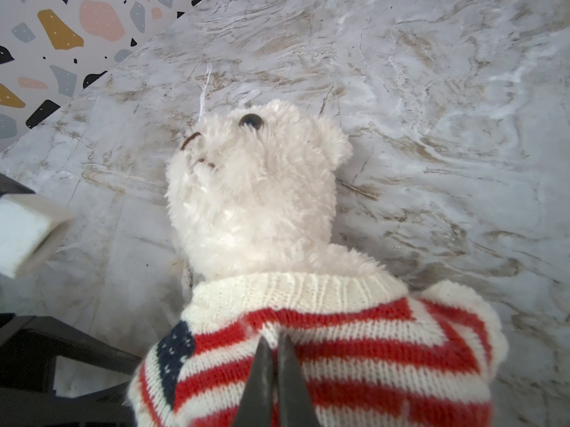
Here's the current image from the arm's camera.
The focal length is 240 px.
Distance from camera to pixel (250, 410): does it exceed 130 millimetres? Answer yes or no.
No
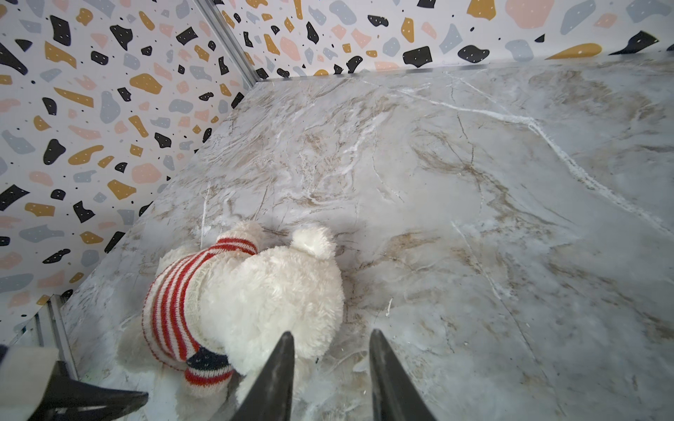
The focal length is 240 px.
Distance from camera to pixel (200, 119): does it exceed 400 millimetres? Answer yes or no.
Yes
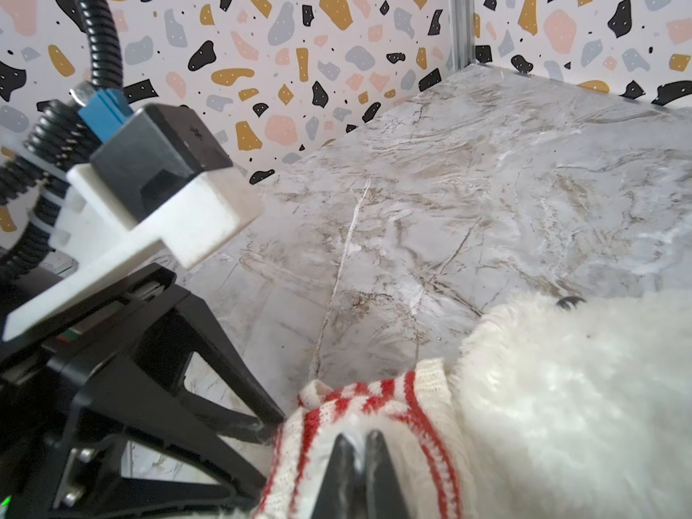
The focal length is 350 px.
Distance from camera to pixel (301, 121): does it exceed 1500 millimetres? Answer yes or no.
No
